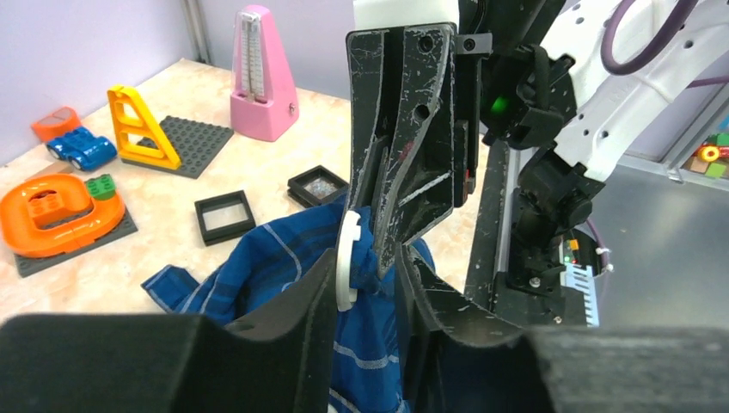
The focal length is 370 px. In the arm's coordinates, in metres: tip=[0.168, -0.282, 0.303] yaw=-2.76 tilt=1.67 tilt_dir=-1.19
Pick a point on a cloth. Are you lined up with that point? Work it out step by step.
Cloth: at (277, 251)
Where the gripper would land if lowered straight down: (367, 299)
Error right in the image ≈ -0.054 m
Error up in the image ≈ 0.050 m
Image right, in the arm's axes = (cos(yaw), sin(yaw)) = (cos(-2.76), sin(-2.76)) = (-0.928, -0.372)
Image up, in the arm's axes = (-sin(yaw), cos(yaw)) = (0.372, -0.928)
Move = error right * image right + error up * image up = -0.054 * (-0.928, -0.372) + 0.050 * (0.372, -0.928) = (0.069, -0.026) m
Goal = tip + move = (0.168, -0.282) + (0.069, -0.026) = (0.237, -0.308) m
Distance to move = sqrt(0.069^2 + (-0.026)^2) = 0.074 m
Lined up (within 0.02 m)? 0.074 >= 0.02, so no
